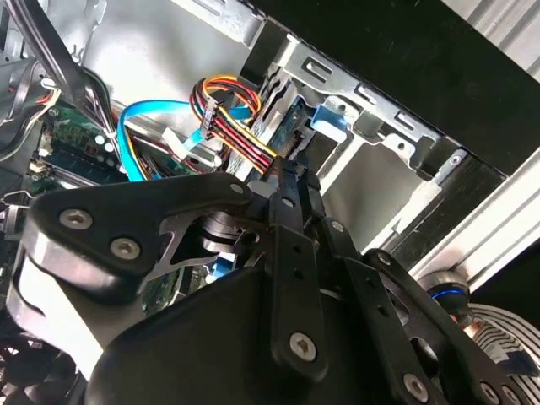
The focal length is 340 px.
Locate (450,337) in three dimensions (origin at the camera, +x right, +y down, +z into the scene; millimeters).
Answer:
(50, 38, 91)

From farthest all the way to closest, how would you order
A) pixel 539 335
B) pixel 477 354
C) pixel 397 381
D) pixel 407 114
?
pixel 539 335 → pixel 407 114 → pixel 477 354 → pixel 397 381

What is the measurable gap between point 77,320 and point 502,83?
0.162m

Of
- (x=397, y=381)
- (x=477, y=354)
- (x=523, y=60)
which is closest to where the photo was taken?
(x=397, y=381)

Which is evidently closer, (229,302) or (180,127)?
(229,302)

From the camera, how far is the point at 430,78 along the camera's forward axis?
0.423ft

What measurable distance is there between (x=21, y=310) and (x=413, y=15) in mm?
146

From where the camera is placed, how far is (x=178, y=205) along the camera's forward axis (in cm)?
9.1

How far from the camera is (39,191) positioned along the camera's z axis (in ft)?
1.050

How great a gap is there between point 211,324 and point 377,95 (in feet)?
0.368

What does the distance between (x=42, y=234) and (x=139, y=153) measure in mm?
204

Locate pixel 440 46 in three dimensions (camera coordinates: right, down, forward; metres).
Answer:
(0.064, -0.057, 0.123)

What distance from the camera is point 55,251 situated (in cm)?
6.5

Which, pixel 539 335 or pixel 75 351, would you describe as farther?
pixel 539 335

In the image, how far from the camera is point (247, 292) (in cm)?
7.9

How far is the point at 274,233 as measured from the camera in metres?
0.094

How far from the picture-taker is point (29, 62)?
20.5cm

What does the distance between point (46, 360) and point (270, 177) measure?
33.9 centimetres

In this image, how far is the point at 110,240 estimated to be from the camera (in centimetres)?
7.1

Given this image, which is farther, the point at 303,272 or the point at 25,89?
the point at 25,89

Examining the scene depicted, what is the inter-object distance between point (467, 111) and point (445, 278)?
1.126 feet

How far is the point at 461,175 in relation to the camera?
155 millimetres

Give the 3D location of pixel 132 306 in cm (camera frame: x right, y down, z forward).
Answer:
(-2.9, 2.2, 7.1)
